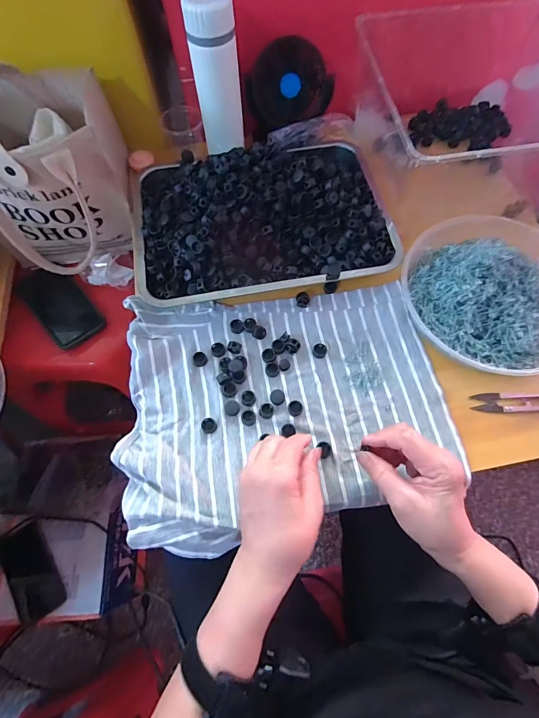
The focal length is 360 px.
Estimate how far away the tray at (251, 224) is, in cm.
48.8
